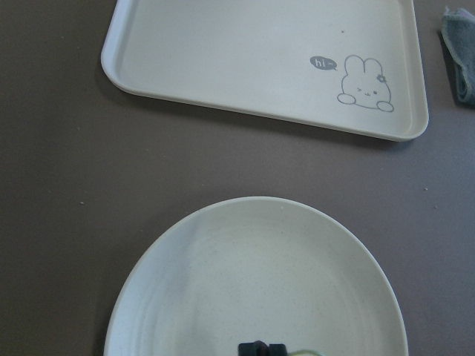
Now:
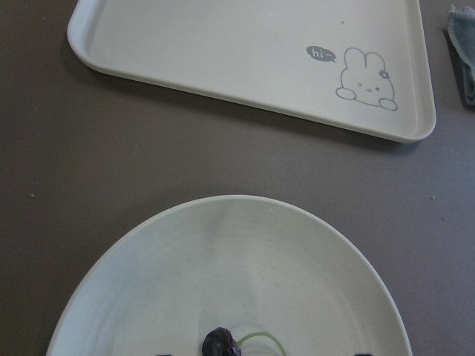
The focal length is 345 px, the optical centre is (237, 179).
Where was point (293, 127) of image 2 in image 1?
[299, 132]
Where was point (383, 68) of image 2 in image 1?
[380, 73]
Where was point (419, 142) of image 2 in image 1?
[413, 140]
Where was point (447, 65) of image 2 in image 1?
[441, 65]
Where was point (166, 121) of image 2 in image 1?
[188, 133]
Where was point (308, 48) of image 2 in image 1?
[311, 58]
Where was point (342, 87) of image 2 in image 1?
[343, 92]
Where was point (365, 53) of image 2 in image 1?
[364, 60]
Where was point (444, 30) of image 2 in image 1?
[438, 31]
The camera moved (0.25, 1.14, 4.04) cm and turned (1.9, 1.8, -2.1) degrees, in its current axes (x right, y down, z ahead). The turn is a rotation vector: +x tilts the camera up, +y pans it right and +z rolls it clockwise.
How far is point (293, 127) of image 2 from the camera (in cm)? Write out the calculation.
In image 1: (299, 132)
Lens distortion: small
Corrected for the turn = (299, 132) rotated by (-1.9, -1.8, 2.1) degrees = (289, 146)
Disparity in y = 146 - 127 = 19 px
Pixels from centre = 146 - 179 = -33 px
Depth = (focal length * move down - pixels from centre * move ahead) / disparity = (345 * 1.14 - (-33) * 4.04) / 19 = (393.3 - (-133.32)) / 19 = 526.62 / 19 = 27.7 cm
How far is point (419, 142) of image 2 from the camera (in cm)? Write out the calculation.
In image 1: (413, 140)
Lens distortion: small
Corrected for the turn = (413, 140) rotated by (-1.9, -1.8, 2.1) degrees = (400, 158)
Disparity in x = 400 - 419 = -19 px
Pixels from centre = 400 - 237 = 163 px
Depth = (focal length * move right - pixels from centre * move ahead) / disparity = (345 * 0.25 - 163 * 4.04) / (-19) = (86.25 - 658.52) / (-19) = -572.27 / (-19) = 30.1 cm
